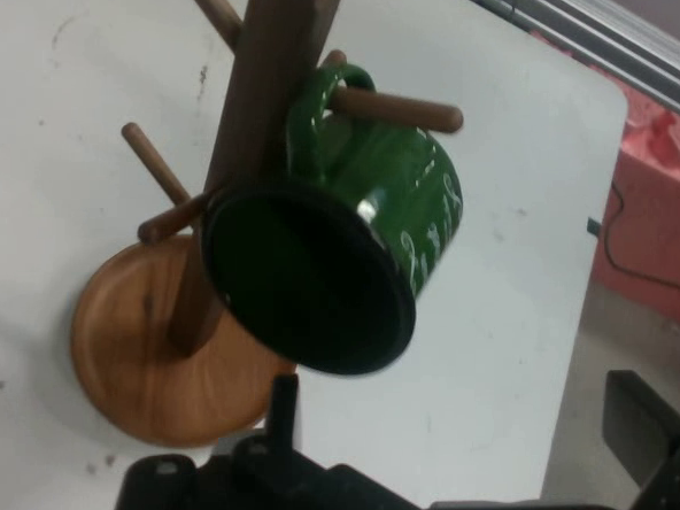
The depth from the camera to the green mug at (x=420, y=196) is 10.2in.
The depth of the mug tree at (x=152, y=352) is 18.1in.
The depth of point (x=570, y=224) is 25.6in.
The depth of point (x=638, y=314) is 55.3in.
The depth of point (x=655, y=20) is 43.6in.
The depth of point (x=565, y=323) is 23.4in.
